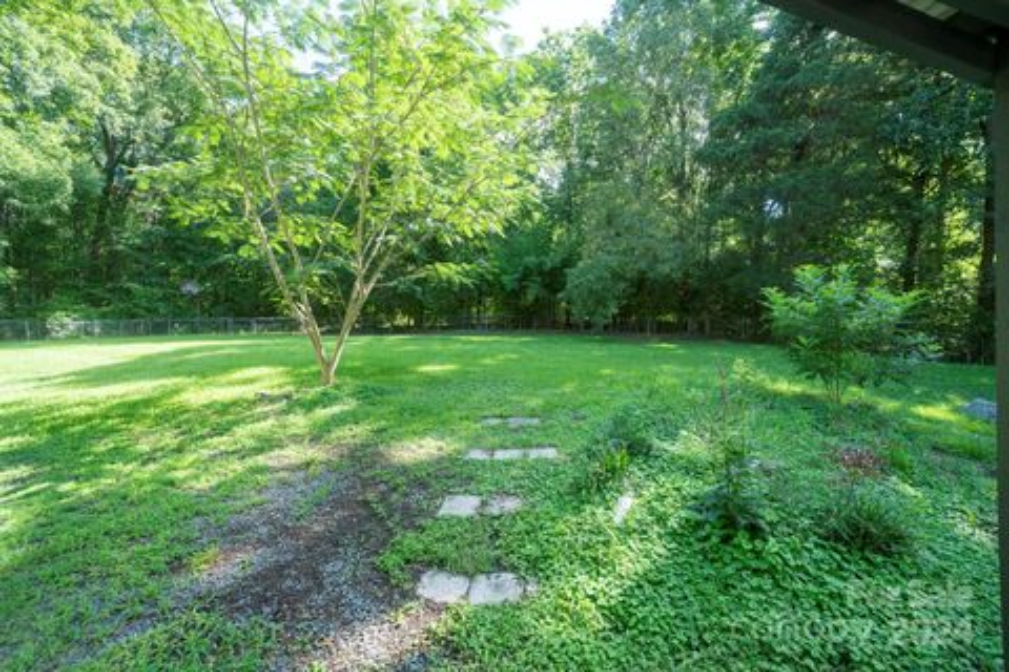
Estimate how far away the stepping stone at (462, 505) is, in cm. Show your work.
Edges: (440, 505), (480, 505)
True size ≈ 26.9 cm
Size in pixels = 480 - 440 = 40 px
Focal length ≈ 440 px
Distance from the camera = focal length * true size / size in pixels = 440 * 26.9 / 40 = 295.9 cm
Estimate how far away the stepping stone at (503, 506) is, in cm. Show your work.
Edges: (483, 507), (522, 502)
True size ≈ 26.1 cm
Size in pixels = sqrt((522 - 483)^2 + (507 - 502)^2) = 39 px
Distance from the camera = focal length * true size / size in pixels = 440 * 26.1 / 39 = 294.5 cm
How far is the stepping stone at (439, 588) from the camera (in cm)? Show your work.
Edges: (418, 581), (467, 593)
True size ≈ 24.4 cm
Size in pixels = sqrt((467 - 418)^2 + (593 - 581)^2) = 50 px
Distance from the camera = focal length * true size / size in pixels = 440 * 24.4 / 50 = 214.7 cm
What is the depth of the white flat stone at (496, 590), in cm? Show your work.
Edges: (468, 592), (525, 586)
True size ≈ 27.4 cm
Size in pixels = sqrt((525 - 468)^2 + (592 - 586)^2) = 57 px
Distance from the camera = focal length * true size / size in pixels = 440 * 27.4 / 57 = 211.5 cm
